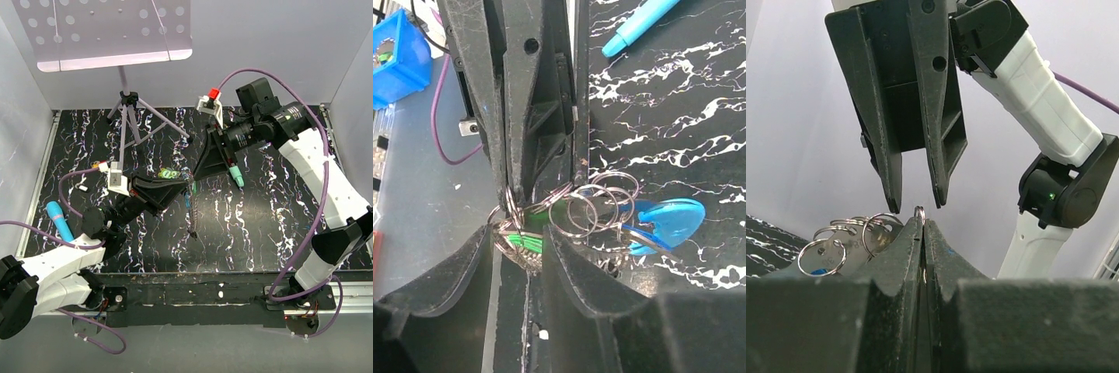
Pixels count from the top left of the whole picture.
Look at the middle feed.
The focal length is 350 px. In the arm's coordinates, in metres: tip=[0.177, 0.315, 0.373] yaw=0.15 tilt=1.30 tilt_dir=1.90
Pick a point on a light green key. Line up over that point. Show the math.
Light green key: pixel (525, 240)
Spot straight below the gripper: (535, 239)
Gap right in the image ≈ -0.005 m
Gap up in the image ≈ 0.000 m
Image right, in the arm's axes = (cos(yaw), sin(yaw)) = (cos(0.15), sin(0.15)) = (0.989, 0.149)
Image up, in the arm's axes = (-sin(yaw), cos(yaw)) = (-0.149, 0.989)
Move = gap right · image right + gap up · image up = -0.005 · (0.989, 0.149) + 0.000 · (-0.149, 0.989) = (-0.005, -0.001) m
Goal = tip + move = (0.177, 0.315) + (-0.005, -0.001) = (0.172, 0.314) m
Length of the move = √((-0.005)² + (-0.001)²) = 0.005 m
Lined up already (within 0.02 m)? 0.005 < 0.02, so yes
